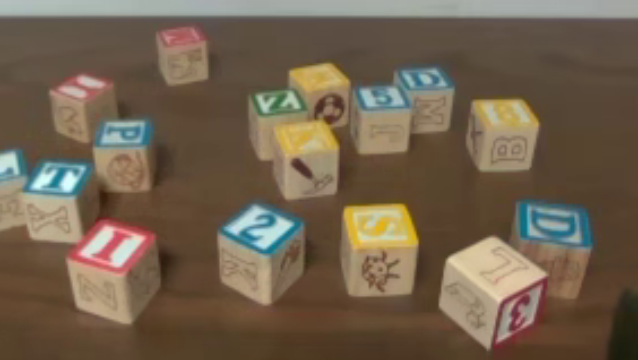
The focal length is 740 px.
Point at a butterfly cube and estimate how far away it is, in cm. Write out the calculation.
Pixel: (263, 234)
Edge pixels: (243, 296), (277, 212)
Size in pixels = √((277 - 243)² + (296 - 212)²) = 91 px
Real size ≈ 4.1 cm
Distance = focal length × real size / size in pixels = 740 × 4.1 / 91 = 33.3 cm
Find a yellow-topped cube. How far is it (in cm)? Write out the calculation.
Pixel: (378, 243)
Edge pixels: (380, 204), (380, 295)
Size in pixels = 295 - 204 = 91 px
Real size ≈ 4.1 cm
Distance = focal length × real size / size in pixels = 740 × 4.1 / 91 = 33.3 cm
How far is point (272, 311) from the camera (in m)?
0.331
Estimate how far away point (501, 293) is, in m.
0.291
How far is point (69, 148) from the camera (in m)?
0.453
